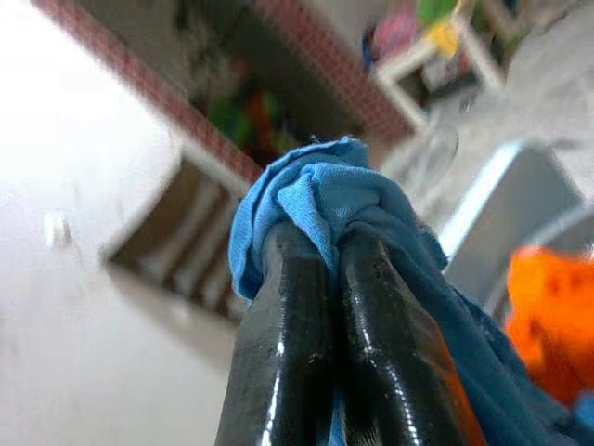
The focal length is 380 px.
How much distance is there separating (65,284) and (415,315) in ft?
3.27

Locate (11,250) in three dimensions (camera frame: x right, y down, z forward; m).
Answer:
(-0.654, 0.063, 0.840)

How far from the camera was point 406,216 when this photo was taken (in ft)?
0.38

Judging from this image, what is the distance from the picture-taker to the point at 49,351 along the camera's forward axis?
824mm

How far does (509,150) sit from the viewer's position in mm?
410

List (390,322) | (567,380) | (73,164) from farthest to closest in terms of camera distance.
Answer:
(73,164), (567,380), (390,322)

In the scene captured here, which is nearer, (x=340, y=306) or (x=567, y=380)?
(x=340, y=306)

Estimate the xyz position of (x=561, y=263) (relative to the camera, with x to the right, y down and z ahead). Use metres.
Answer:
(0.194, 0.030, 0.275)

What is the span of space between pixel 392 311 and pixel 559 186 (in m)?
0.47

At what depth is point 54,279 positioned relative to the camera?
2.834 ft

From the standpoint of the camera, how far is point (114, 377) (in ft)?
2.84

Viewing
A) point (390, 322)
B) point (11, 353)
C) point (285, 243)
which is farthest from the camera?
point (11, 353)

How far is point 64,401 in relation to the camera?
0.82 m

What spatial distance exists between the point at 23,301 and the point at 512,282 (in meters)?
0.95

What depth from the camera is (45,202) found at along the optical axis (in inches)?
35.44

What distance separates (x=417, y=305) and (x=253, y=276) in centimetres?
5.5

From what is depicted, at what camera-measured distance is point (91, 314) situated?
87.7 cm

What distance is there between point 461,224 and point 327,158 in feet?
1.03

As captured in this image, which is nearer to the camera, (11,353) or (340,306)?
(340,306)

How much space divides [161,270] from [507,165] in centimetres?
84.0

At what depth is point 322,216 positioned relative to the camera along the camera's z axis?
0.09 metres

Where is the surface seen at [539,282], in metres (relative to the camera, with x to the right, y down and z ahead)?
(0.177, 0.045, 0.274)

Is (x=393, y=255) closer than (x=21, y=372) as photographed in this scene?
Yes
